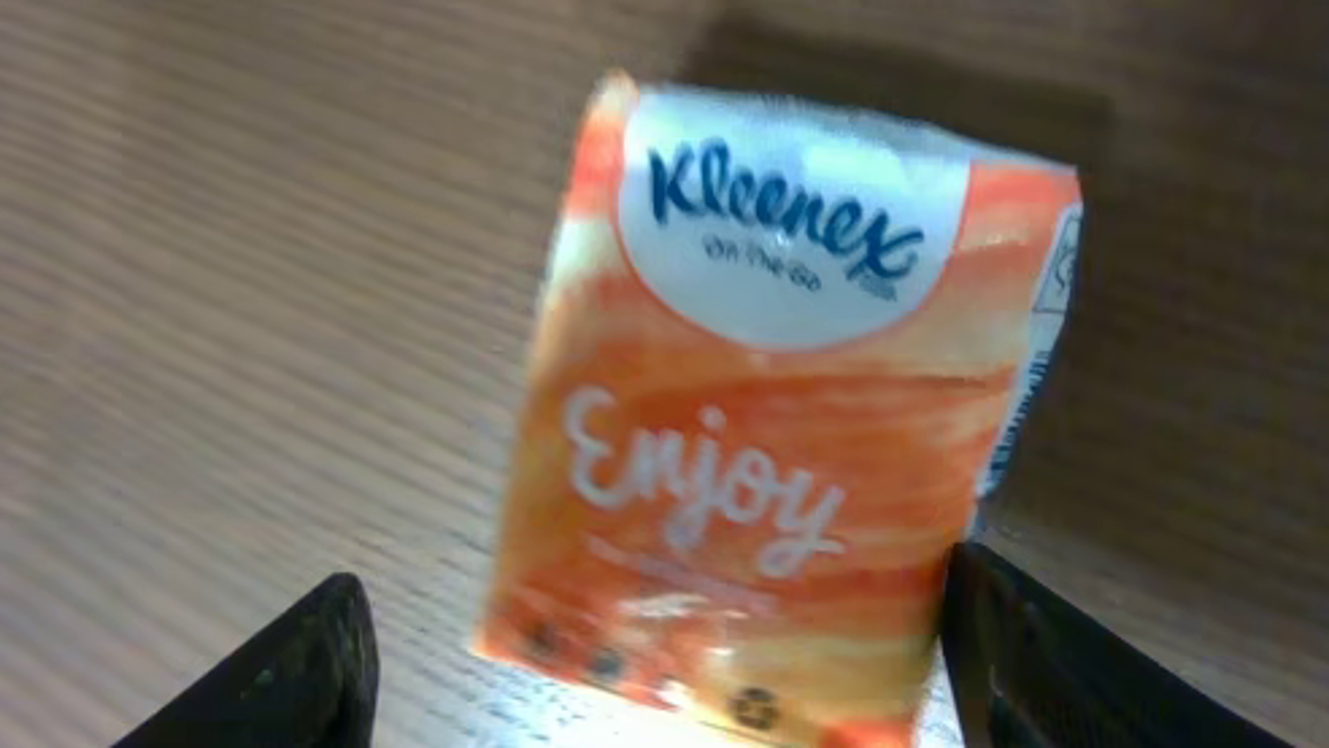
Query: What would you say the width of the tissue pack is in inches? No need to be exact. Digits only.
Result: 2
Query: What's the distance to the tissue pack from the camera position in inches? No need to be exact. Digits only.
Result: 4
